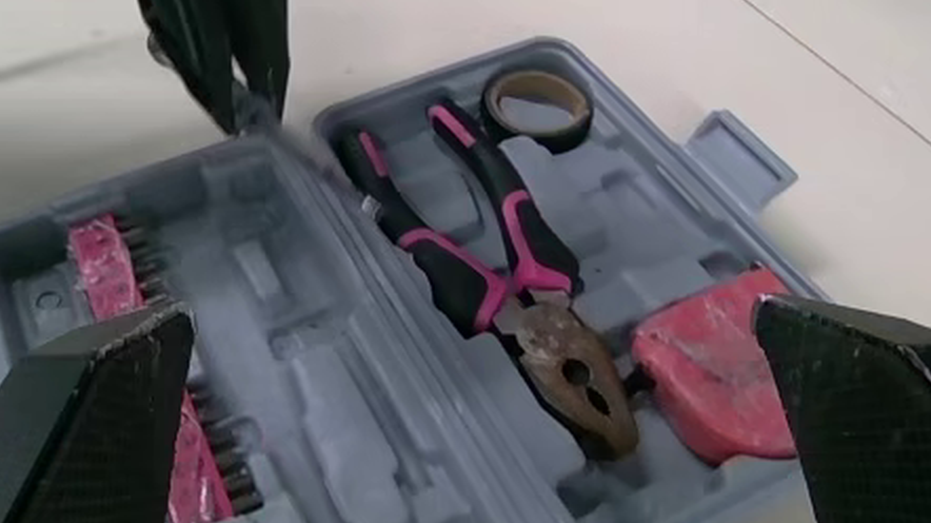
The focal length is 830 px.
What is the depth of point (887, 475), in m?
0.08
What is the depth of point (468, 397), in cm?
25.2
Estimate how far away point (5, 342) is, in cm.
26.7
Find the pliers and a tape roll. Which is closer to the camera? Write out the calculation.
Pliers: pixel (561, 355), depth ≈ 25.8 cm
Tape roll: pixel (529, 85), depth ≈ 34.4 cm
Depths: 25.8 < 34.4
Closer: pliers
